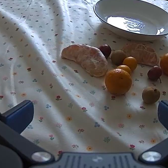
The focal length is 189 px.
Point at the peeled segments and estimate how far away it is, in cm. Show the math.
Location: (86, 59)
Edges: (81, 66), (93, 46)
Span in pixels = √((93 - 81)² + (66 - 46)²) = 23 px
Physical span ≈ 4.3 cm
Distance from the camera = focal length · physical span / span in pixels = 189 · 4.3 / 23 = 35.3 cm
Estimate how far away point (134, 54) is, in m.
0.356
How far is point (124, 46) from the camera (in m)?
0.368
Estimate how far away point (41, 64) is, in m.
0.311
